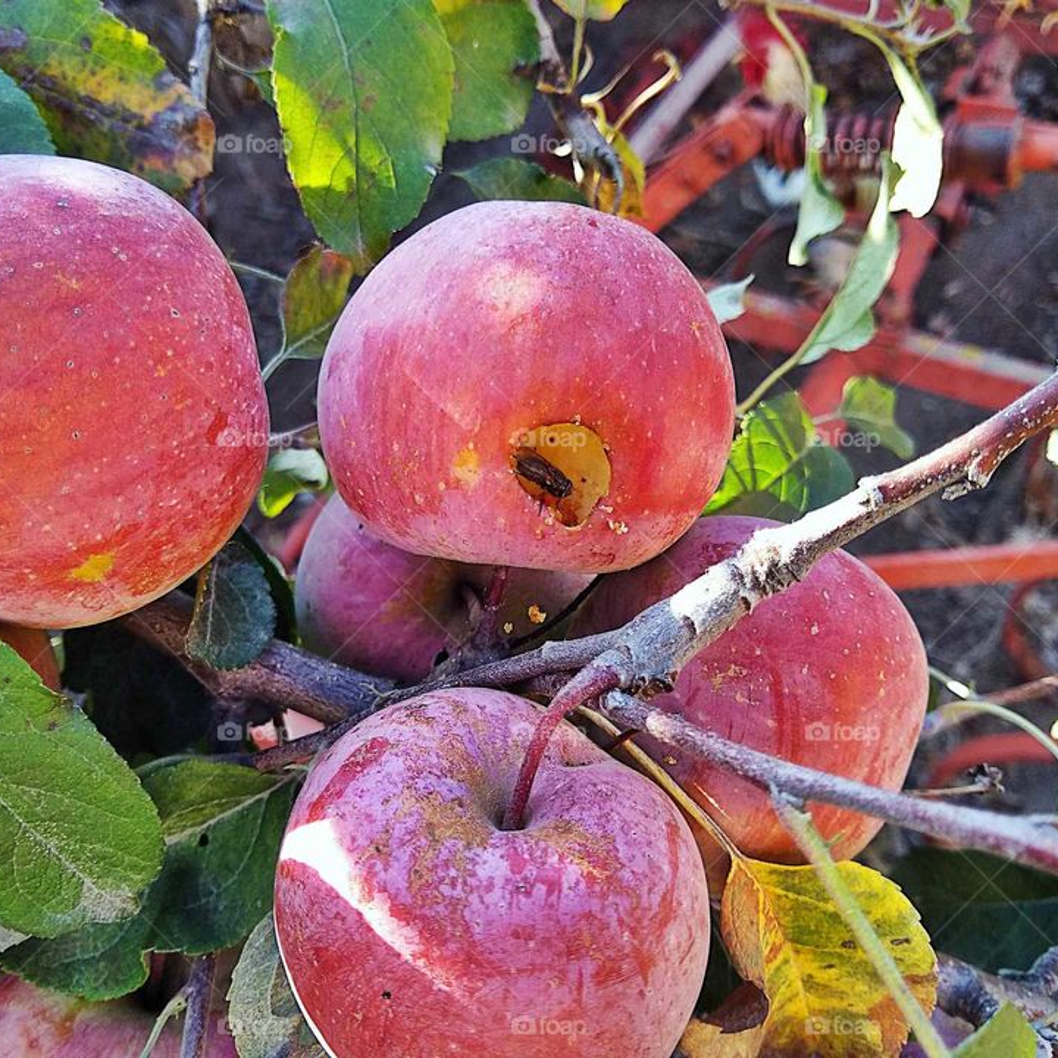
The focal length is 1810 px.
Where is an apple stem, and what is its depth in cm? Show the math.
Position in the image: (547, 729)
Endpoints: (501, 828), (597, 666)
Size in the image = sqrt((597 - 501)^2 + (828 - 666)^2) = 188 px
Physical size: about 3.1 cm
Distance from the camera = focal length * physical size / size in the image = 1810 * 3.1 / 188 = 29.8 cm
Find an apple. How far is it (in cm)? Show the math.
Position in the image: (528, 393)
Endpoints: (319, 387), (733, 396)
Size in the image = sqrt((733 - 319)^2 + (396 - 387)^2) = 414 px
Physical size: about 7.4 cm
Distance from the camera = focal length * physical size / size in the image = 1810 * 7.4 / 414 = 32.4 cm
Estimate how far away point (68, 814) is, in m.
0.32
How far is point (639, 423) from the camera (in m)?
0.32
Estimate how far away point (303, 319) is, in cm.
40.0
